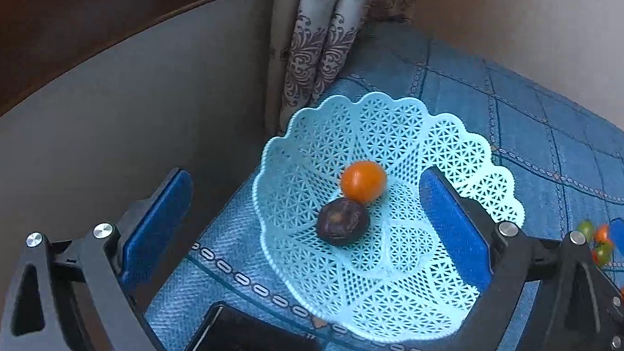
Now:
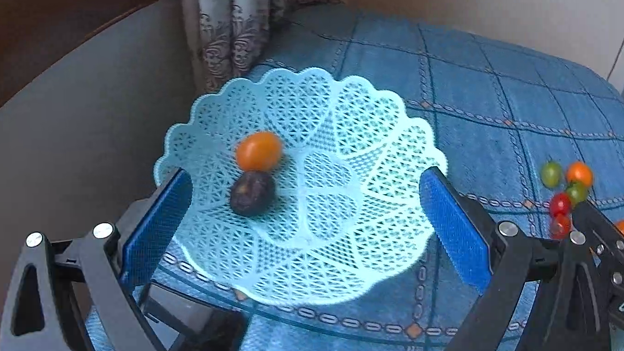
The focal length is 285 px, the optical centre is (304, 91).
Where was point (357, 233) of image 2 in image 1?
[433, 268]
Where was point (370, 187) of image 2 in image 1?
hidden
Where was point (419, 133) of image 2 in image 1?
[500, 181]
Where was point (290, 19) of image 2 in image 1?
[367, 33]
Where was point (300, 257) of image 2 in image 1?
[382, 289]
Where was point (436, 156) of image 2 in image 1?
[514, 206]
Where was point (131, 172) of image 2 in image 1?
[185, 166]
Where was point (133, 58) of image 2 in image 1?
[212, 47]
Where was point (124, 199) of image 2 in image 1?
hidden
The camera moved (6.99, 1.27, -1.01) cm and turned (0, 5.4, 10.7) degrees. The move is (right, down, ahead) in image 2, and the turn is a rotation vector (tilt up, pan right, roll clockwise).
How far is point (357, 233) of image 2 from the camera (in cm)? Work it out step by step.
In image 1: (433, 268)
Lens distortion: too large to triangulate
Estimated depth ~ 20.2 cm
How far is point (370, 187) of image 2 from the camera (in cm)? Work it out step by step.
In image 1: hidden, so can't triangulate
Estimated depth ~ 23.5 cm
